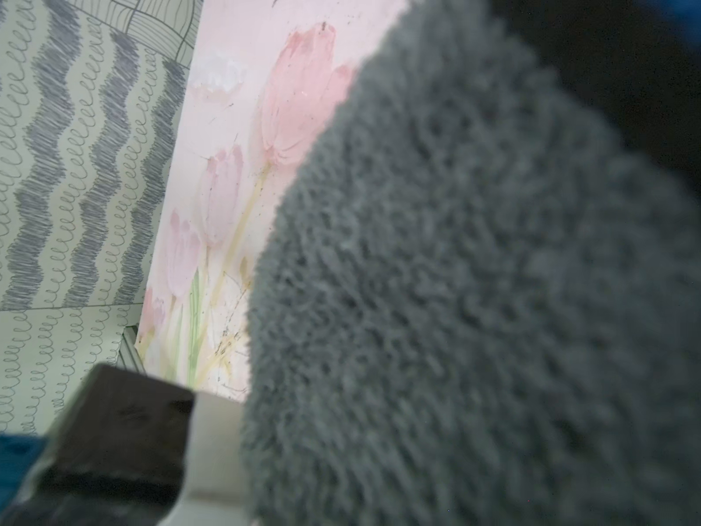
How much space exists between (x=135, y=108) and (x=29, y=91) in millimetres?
94

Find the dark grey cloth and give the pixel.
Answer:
(491, 296)

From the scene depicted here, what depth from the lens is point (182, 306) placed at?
0.359 metres

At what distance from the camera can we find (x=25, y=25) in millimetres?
306

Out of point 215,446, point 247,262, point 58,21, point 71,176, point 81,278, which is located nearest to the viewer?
point 215,446

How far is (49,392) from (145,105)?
1.385 feet

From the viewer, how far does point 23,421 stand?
45.8 centimetres

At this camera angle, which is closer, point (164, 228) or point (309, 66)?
point (309, 66)

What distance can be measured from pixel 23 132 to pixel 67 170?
4.8 centimetres

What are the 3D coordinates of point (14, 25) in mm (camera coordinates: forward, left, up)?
(302, 334, 220)

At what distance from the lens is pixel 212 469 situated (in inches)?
2.79

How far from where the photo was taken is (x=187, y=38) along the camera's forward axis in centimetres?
40.2

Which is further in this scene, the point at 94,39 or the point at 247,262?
the point at 94,39

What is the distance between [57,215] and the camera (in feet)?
1.257

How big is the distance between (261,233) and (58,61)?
1.016 ft

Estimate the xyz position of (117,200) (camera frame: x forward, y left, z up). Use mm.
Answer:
(421, 323, 81)

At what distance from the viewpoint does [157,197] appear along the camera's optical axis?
454 mm

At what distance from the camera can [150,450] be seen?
0.214 feet
